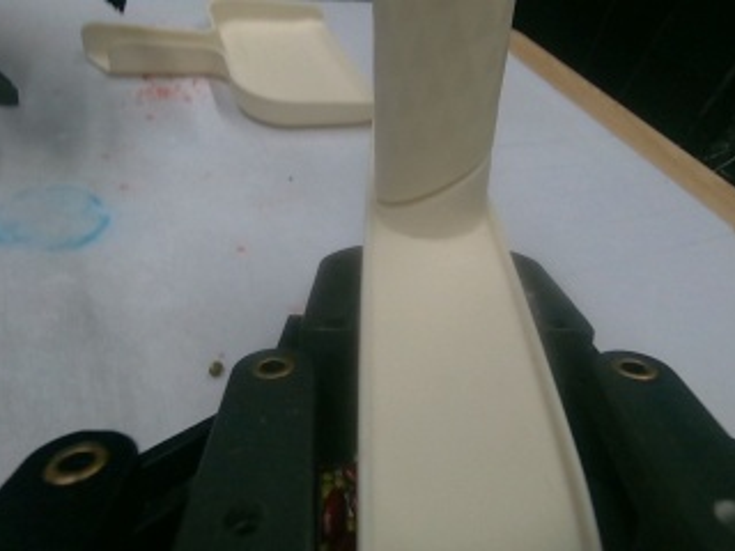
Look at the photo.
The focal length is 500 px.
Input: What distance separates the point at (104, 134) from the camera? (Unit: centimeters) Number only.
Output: 28.0
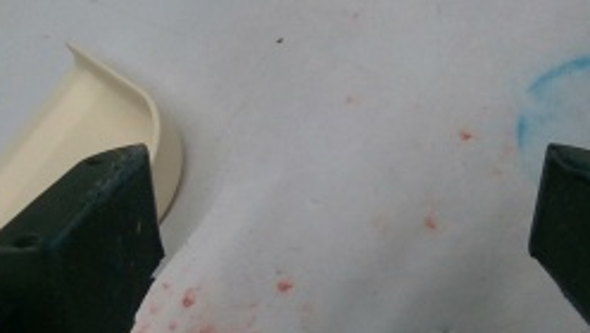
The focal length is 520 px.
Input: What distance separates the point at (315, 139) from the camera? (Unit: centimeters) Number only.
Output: 17.2
